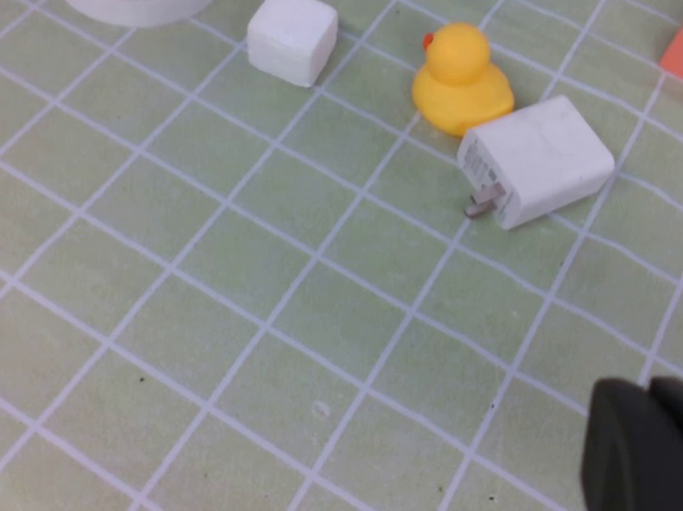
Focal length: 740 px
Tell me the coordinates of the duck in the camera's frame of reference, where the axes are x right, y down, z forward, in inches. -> [2.4, -2.7, 14.4]
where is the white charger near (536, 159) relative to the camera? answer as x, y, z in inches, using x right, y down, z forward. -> [3.6, -1.2, 13.5]
